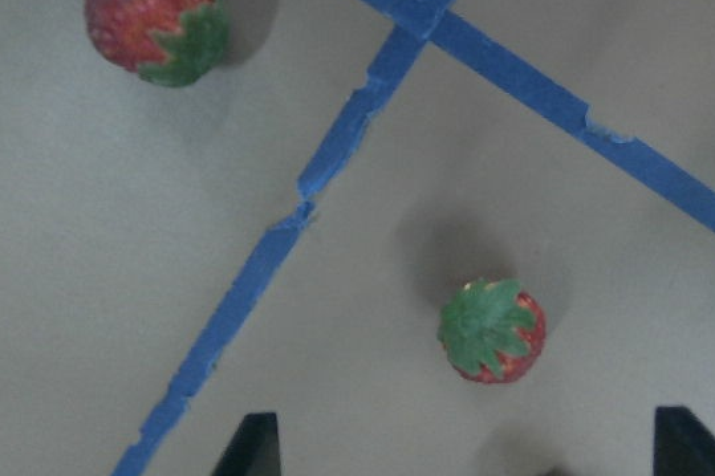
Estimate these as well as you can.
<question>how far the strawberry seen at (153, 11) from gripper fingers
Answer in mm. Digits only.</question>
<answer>126</answer>
